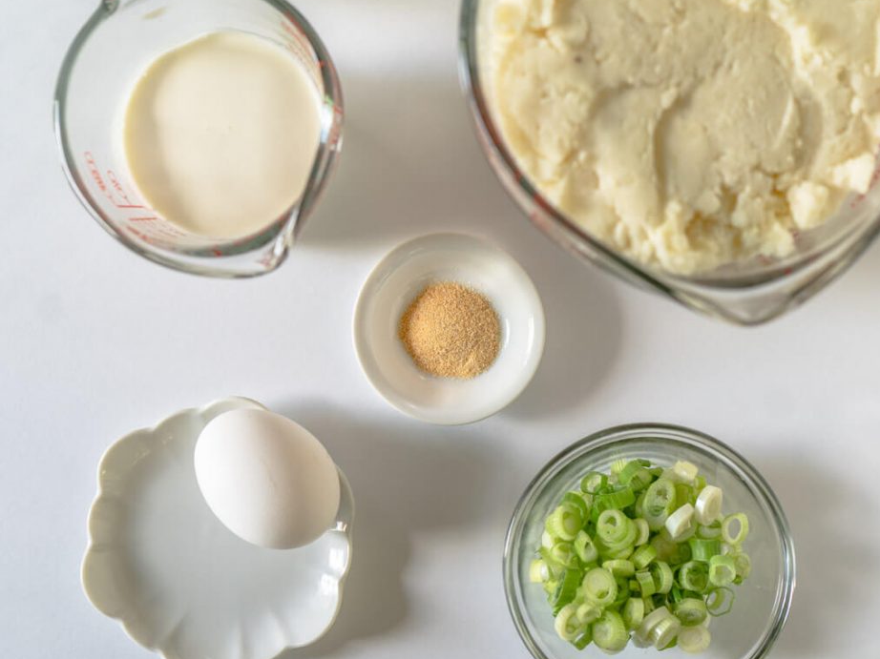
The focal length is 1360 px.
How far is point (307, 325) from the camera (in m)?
0.512
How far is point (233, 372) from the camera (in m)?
0.514
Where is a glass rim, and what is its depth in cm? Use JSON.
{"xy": [218, 246], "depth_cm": 46.2}
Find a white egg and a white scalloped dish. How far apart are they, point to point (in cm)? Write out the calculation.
White egg: pixel (267, 478), depth ≈ 47.8 cm
White scalloped dish: pixel (200, 560), depth ≈ 51.9 cm
Difference in the image plane ≈ 4.8 cm
Depth difference = 51.9 - 47.8 = 4.1 cm
Distance = √(difference in the image plane² + depth difference²) = √(4.8² + 4.1²) = 6.3 cm
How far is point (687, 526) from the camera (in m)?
0.485
